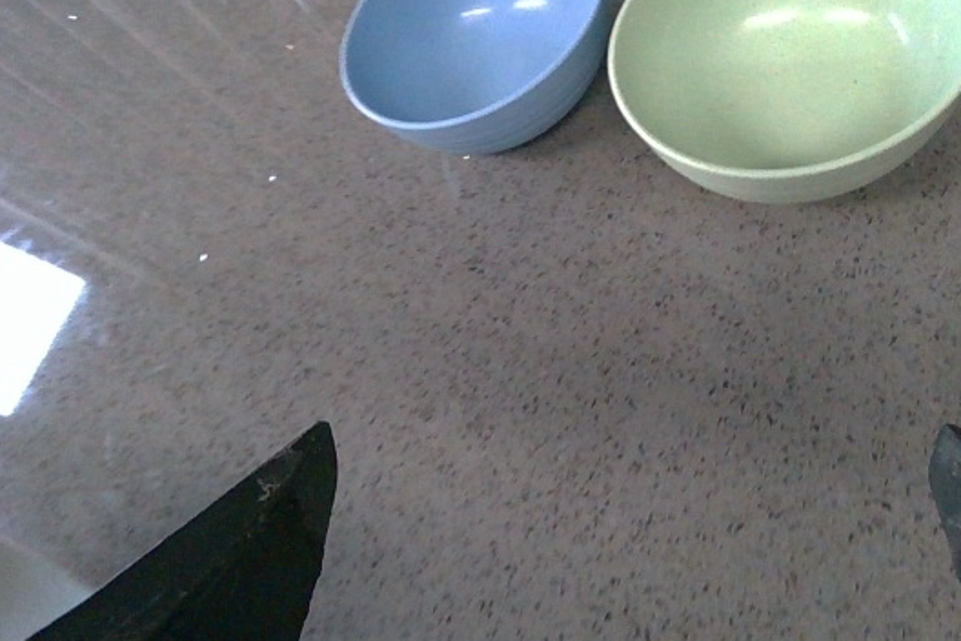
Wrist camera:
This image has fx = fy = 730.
Does moving the green bowl at (801, 42) to the image centre require increasing its x-coordinate? Return JSON. -> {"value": "no"}
To lose sight of the green bowl at (801, 42) as quickly as possible by panning, which way should the camera go, left or right? Return JSON. -> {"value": "left"}
